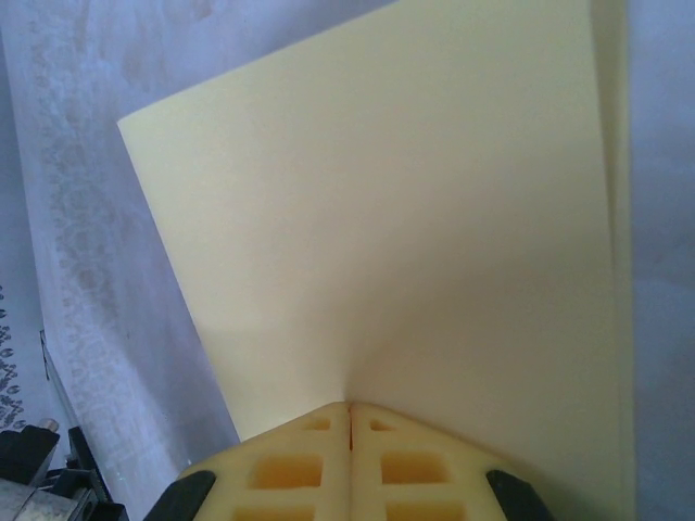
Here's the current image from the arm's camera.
point-to-point distance the spot at pixel 386,457–the spot at pixel 269,43 (mm)	94
depth reading for the spot at pixel 121,347 (mm)	259
the spot at pixel 306,85 z-depth (mm)	90
camera proximity the spot at pixel 200,179 vs the spot at pixel 386,457	spot at pixel 386,457
